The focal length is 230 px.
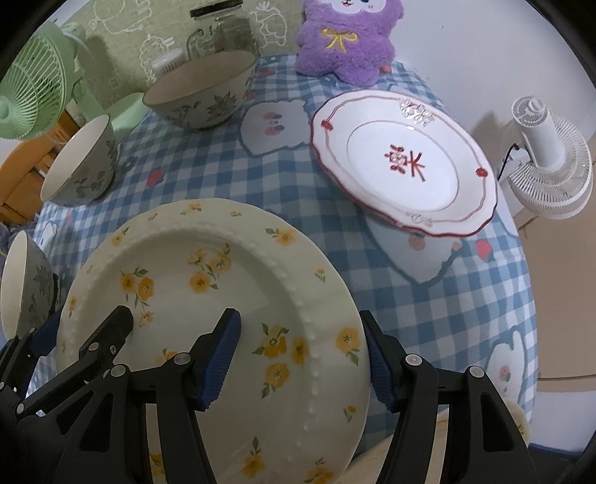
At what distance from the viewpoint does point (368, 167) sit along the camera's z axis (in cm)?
18.1

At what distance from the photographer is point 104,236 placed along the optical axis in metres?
0.18

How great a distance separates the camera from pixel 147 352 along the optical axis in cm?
12.0

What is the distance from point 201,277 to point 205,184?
9.9cm

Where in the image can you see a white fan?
(547,160)

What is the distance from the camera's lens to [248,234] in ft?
0.39

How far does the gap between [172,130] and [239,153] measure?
122mm

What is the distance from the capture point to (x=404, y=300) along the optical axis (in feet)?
0.48

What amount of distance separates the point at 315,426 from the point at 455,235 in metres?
0.14

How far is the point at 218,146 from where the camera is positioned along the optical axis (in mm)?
208

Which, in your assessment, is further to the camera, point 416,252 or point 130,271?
point 416,252

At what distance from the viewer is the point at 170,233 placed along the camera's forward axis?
125mm

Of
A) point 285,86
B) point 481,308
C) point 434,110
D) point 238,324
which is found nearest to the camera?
point 238,324

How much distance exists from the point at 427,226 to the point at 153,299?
0.617 ft

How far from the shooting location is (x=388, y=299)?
0.482 ft

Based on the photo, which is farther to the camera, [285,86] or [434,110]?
[285,86]

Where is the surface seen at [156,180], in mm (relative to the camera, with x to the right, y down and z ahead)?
(-146, -78, 198)

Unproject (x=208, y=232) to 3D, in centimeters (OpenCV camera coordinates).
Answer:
(-5.0, -1.3, 12.3)
